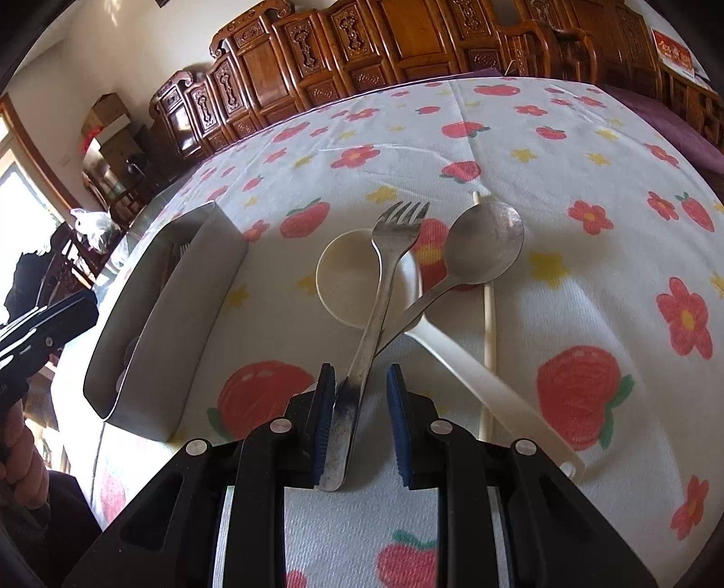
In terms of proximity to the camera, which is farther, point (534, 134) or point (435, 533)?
point (534, 134)

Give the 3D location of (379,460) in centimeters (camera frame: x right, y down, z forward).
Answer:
(0.9, 6.9, 11.0)

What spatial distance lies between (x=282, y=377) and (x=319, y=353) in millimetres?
26

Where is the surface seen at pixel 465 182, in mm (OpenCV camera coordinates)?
(82, -96, 192)

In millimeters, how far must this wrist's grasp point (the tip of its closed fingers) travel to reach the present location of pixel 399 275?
59

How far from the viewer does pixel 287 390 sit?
5.78 inches

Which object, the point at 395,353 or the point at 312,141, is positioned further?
the point at 312,141

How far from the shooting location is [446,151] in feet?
0.74

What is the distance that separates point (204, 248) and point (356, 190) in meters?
0.14

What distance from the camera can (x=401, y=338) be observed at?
0.461 feet

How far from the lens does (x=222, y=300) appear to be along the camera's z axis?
0.696 ft

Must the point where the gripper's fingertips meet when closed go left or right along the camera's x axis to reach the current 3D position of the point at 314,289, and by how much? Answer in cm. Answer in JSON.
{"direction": "left", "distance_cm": 3.2}

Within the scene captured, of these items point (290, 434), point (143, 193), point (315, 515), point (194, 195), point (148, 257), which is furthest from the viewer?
point (143, 193)

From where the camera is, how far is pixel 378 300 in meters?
0.14

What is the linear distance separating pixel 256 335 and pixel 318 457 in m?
0.12

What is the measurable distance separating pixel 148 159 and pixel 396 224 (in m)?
2.08

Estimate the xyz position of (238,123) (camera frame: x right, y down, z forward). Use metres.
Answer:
(-0.646, -0.964, 1.147)

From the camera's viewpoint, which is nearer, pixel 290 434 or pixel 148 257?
pixel 290 434

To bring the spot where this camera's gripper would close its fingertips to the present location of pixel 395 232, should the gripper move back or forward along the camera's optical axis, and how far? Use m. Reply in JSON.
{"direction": "forward", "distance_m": 0.019}

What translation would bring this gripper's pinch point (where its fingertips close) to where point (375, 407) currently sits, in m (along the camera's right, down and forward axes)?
(0.006, 0.012, -0.004)

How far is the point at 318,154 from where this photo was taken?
32.0cm

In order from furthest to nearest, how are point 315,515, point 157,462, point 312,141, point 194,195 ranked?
point 194,195 > point 312,141 > point 157,462 > point 315,515

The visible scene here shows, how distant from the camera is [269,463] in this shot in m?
0.06

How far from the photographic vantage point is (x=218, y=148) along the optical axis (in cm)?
127.8

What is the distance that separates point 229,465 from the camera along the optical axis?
0.211ft

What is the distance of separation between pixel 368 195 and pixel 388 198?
22 millimetres

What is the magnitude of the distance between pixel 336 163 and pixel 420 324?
0.774 feet
